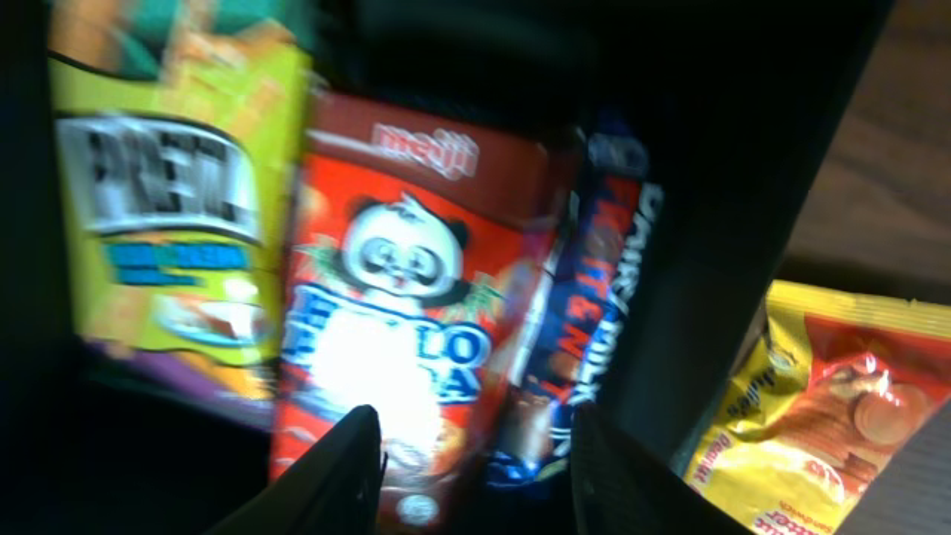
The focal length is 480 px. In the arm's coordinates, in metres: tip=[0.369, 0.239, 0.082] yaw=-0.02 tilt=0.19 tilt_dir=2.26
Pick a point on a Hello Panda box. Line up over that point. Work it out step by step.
Hello Panda box: pixel (394, 312)
Where the gripper would land: (490, 348)
Error right in the image ~ -0.026 m
Error up in the image ~ 0.011 m
Image right, in the arm's axes = (cos(yaw), sin(yaw)) = (cos(-0.02), sin(-0.02)) = (1.000, -0.020)
Image up, in the arm's axes = (-sin(yaw), cos(yaw)) = (0.020, 1.000)
Move = error right * image right + error up * image up = -0.026 * (1.000, -0.020) + 0.011 * (0.020, 1.000) = (-0.026, 0.012) m
Target = tip + move = (0.369, 0.239) + (-0.026, 0.012) = (0.343, 0.251) m
Distance to move = sqrt((-0.026)**2 + 0.012**2) = 0.029 m
Lined up to begin with (within 0.02 m)? 0.029 >= 0.02, so no
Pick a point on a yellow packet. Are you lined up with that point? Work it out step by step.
Yellow packet: pixel (832, 416)
Where the gripper would land: (490, 348)
Error right in the image ~ 0.109 m
Error up in the image ~ -0.028 m
Image right, in the arm's axes = (cos(yaw), sin(yaw)) = (cos(-0.02), sin(-0.02)) = (1.000, -0.020)
Image up, in the arm's axes = (-sin(yaw), cos(yaw)) = (0.020, 1.000)
Move = error right * image right + error up * image up = 0.109 * (1.000, -0.020) + (-0.028) * (0.020, 1.000) = (0.108, -0.030) m
Target = tip + move = (0.369, 0.239) + (0.108, -0.030) = (0.477, 0.209) m
Distance to move = sqrt(0.108**2 + (-0.030)**2) = 0.112 m
Lined up (within 0.02 m)? 0.112 >= 0.02, so no
